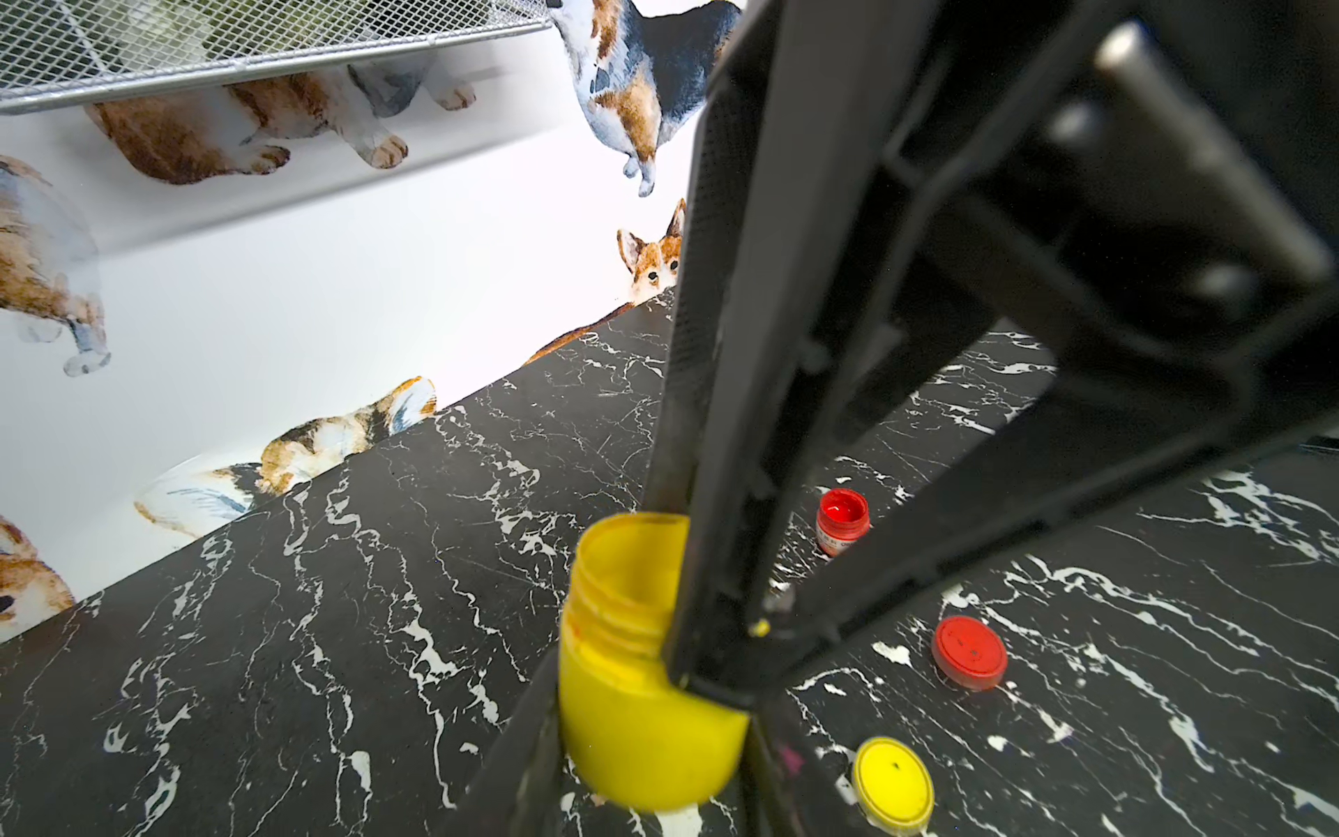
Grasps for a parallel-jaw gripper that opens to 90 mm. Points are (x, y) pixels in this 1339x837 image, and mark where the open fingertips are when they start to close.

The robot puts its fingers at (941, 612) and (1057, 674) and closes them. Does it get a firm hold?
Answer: No

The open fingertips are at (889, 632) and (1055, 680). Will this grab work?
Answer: Yes

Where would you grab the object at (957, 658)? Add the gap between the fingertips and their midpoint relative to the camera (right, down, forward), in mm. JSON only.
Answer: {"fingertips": [[914, 625], [1027, 688]], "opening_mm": 54, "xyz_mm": [171, 127, 257]}

